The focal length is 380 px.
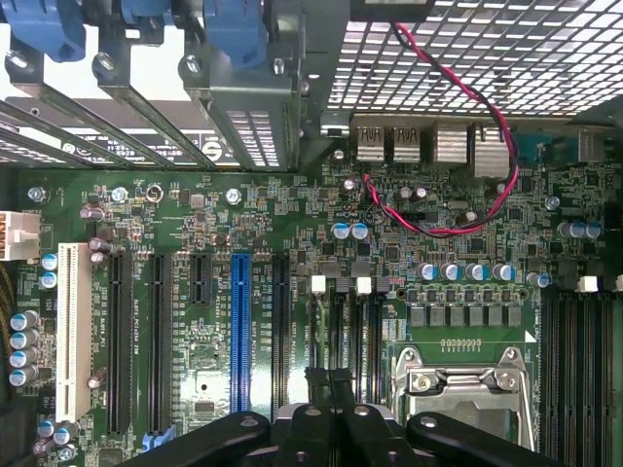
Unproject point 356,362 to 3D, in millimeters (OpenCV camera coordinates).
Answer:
(24, 66, 202)

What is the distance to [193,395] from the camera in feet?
0.65

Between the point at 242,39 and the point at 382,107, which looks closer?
the point at 242,39

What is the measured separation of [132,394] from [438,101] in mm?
204

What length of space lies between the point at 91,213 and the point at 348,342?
0.477ft

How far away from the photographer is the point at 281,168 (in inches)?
7.64

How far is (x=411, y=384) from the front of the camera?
19.9 centimetres

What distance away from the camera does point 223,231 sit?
201 mm

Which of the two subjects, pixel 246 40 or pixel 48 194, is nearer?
pixel 246 40

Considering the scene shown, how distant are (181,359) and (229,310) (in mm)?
36

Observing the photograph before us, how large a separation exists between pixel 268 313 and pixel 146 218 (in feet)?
0.27

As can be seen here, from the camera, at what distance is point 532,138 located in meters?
0.19

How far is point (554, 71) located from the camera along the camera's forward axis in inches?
4.94

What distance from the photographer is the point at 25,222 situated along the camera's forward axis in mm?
185

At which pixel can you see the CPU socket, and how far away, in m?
(467,376), 0.201 m

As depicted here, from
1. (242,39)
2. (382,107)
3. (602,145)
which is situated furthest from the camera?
(602,145)

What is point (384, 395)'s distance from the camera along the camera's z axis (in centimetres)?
20.2

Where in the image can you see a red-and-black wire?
(492, 112)

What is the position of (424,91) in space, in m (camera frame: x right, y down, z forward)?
(0.044, -0.056, 0.145)
